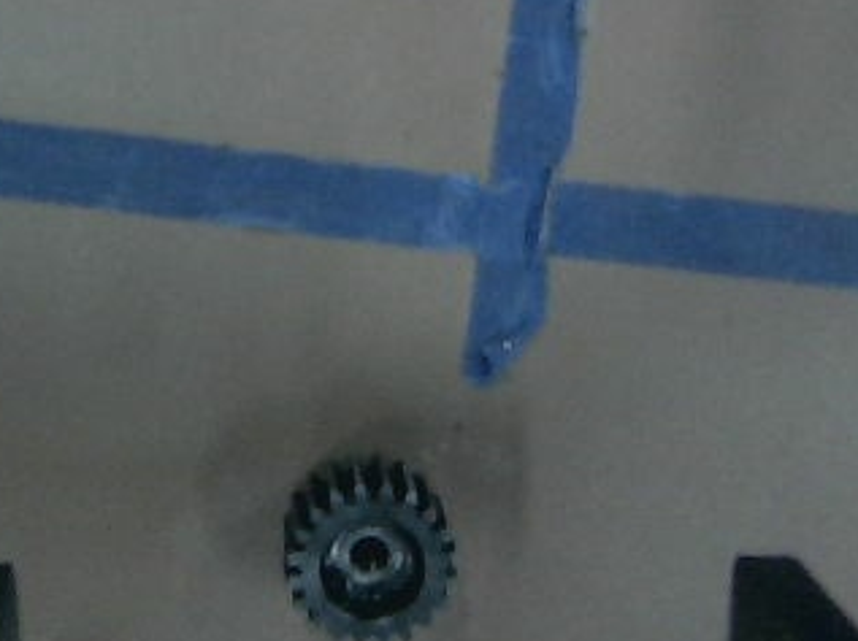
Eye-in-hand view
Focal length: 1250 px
Edge to edge, how wide is the small black toothed bearing gear?
A) 6.9 centimetres
B) 2.1 centimetres
C) 3.8 centimetres
B) 2.1 centimetres
What is the distance between the camera and the small black toothed bearing gear?
A) 15.9 centimetres
B) 32.3 centimetres
C) 65.7 centimetres
D) 133.5 centimetres
A) 15.9 centimetres
